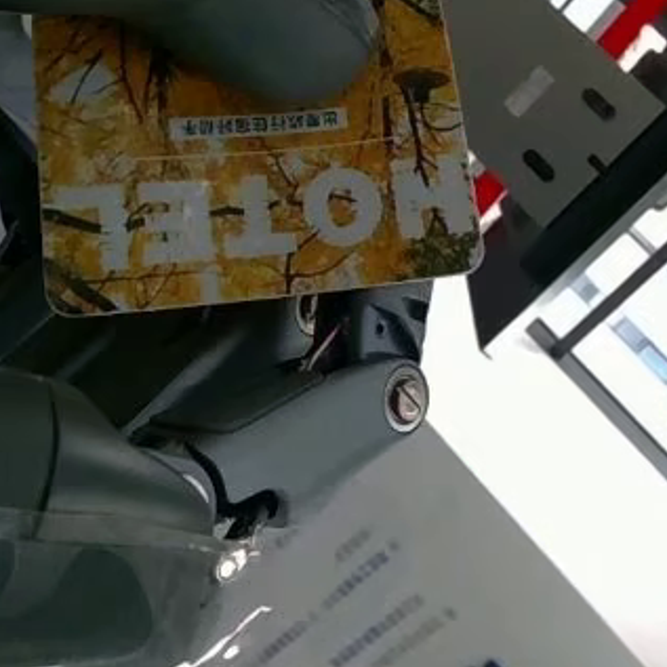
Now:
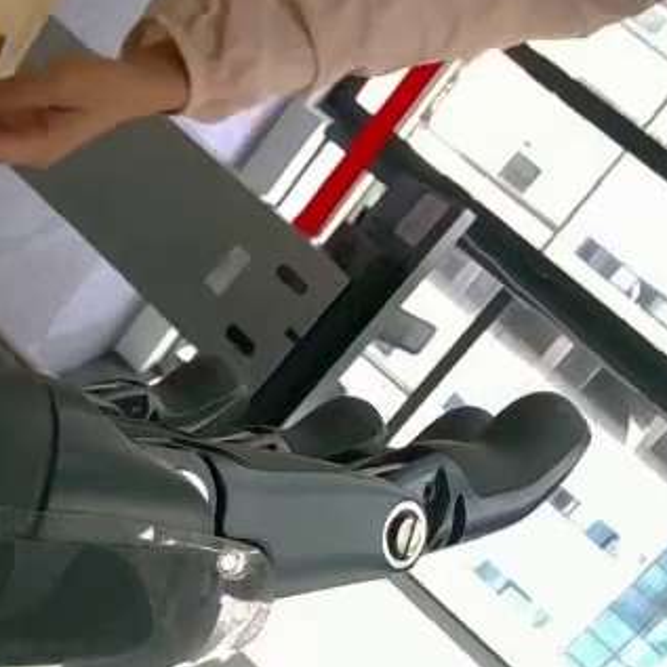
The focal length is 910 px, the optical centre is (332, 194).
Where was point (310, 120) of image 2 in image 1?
out of view
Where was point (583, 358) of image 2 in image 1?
out of view
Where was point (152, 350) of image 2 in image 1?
hidden
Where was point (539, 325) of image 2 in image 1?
out of view
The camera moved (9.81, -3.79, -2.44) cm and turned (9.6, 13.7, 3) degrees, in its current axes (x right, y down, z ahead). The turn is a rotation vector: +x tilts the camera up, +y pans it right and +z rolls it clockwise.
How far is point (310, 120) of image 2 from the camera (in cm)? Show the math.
In image 1: out of view, so can't triangulate
Depth by eye: about 362.1 cm
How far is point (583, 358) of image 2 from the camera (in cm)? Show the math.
In image 1: out of view, so can't triangulate
Depth by eye: about 375.1 cm
